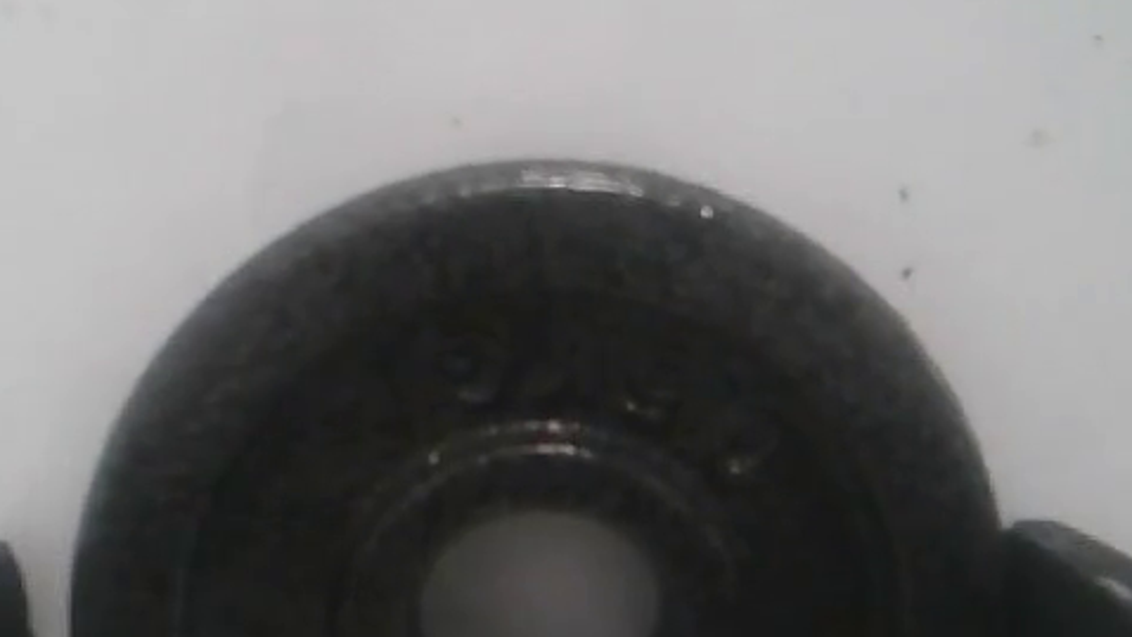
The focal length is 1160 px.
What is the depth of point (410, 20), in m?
0.126
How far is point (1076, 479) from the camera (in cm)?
13.4
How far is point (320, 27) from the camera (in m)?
0.126
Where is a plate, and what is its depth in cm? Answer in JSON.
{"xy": [271, 595], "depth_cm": 12.4}
